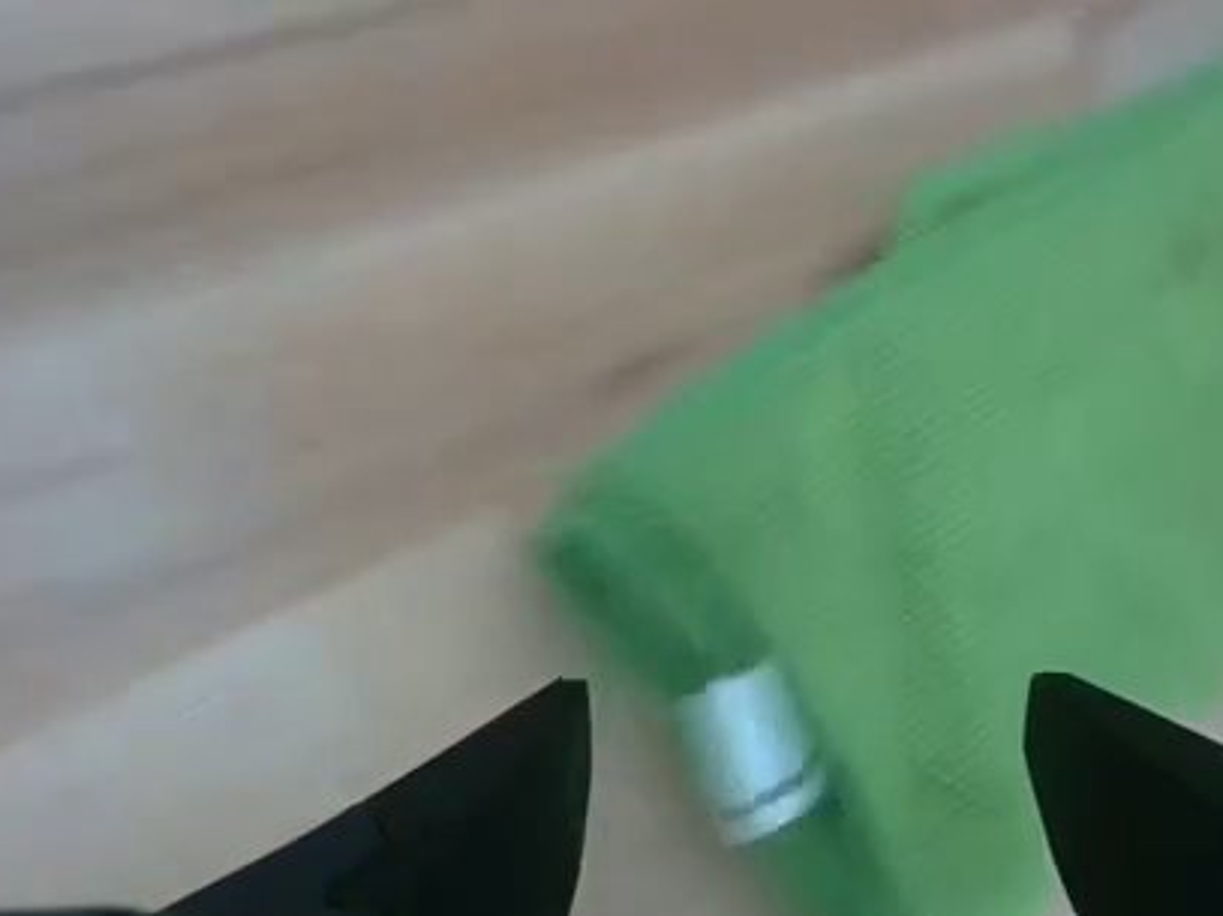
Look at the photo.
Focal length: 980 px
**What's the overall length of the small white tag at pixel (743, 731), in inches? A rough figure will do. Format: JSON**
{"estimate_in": 1}

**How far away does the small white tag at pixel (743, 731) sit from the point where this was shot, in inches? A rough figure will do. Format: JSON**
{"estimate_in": 6}

